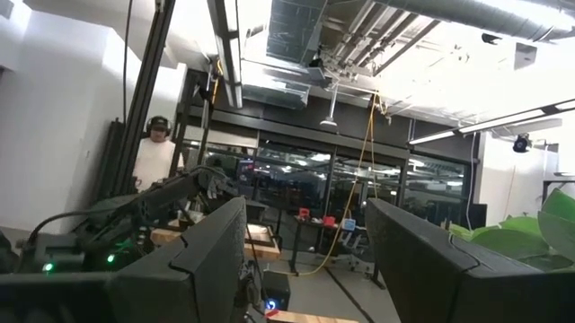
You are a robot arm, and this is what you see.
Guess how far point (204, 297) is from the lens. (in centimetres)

6.6 cm.

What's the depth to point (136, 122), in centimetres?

76.7 cm.

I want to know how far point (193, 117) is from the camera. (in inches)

178.2 in.

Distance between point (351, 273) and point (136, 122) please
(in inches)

175.4 in.

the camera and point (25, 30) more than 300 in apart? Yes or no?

No.

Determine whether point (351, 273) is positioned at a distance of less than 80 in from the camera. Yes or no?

No.

